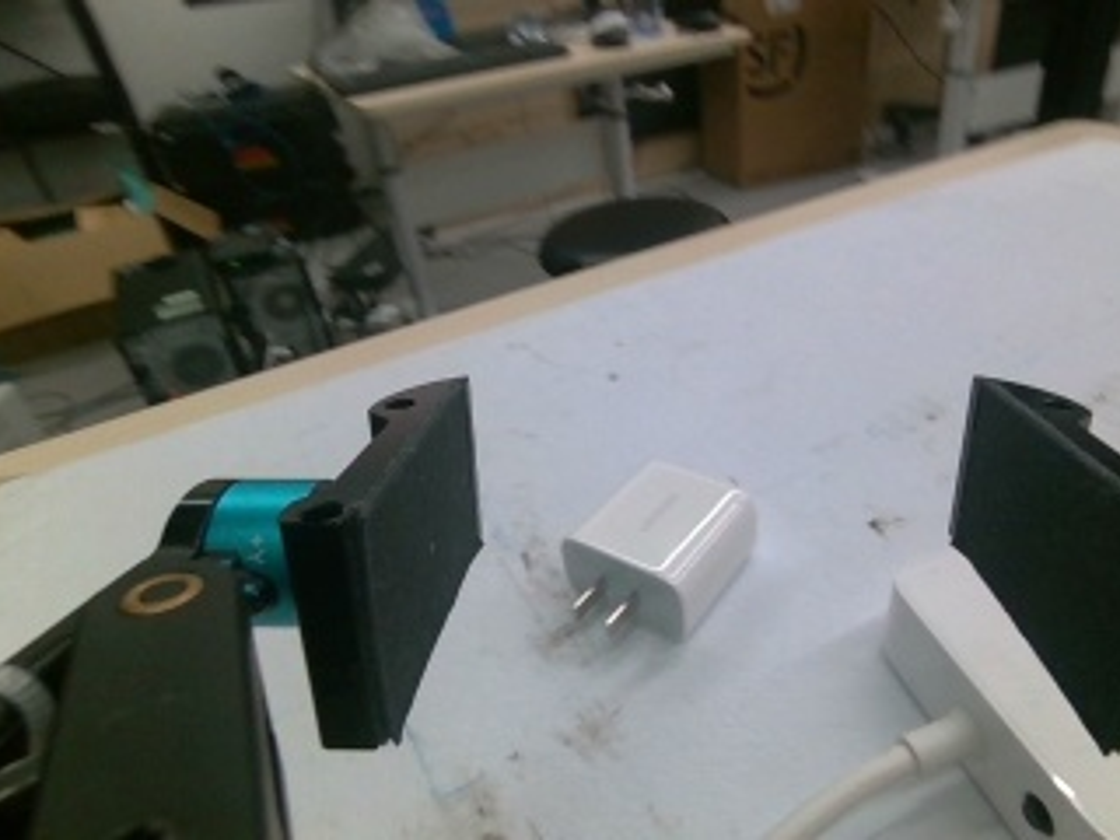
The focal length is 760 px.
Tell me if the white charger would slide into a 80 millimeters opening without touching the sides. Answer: Yes
